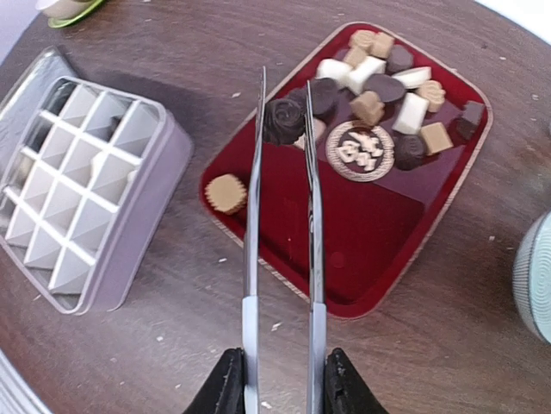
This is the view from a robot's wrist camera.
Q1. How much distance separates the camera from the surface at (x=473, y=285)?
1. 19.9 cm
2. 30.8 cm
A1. 1.

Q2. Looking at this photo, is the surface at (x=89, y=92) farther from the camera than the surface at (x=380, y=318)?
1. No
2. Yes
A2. 2.

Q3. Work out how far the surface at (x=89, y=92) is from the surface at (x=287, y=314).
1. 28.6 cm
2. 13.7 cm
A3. 1.

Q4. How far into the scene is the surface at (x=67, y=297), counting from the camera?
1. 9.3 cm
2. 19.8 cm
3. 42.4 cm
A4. 2.

